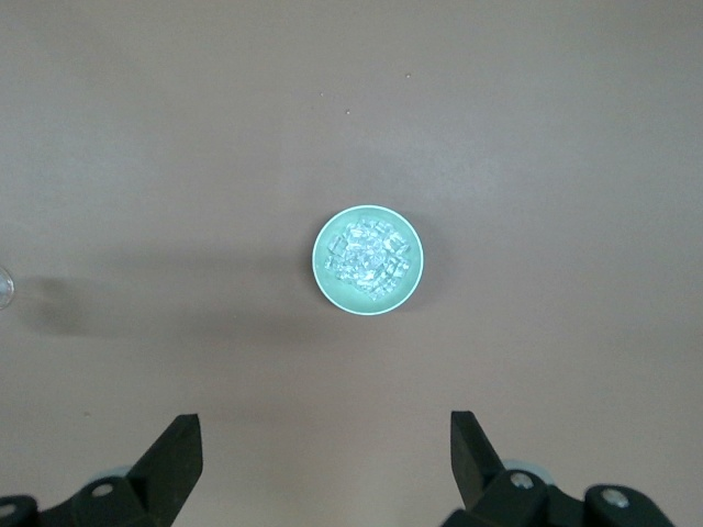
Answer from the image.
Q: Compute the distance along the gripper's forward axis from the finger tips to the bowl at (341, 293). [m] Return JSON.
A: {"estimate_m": 0.385}
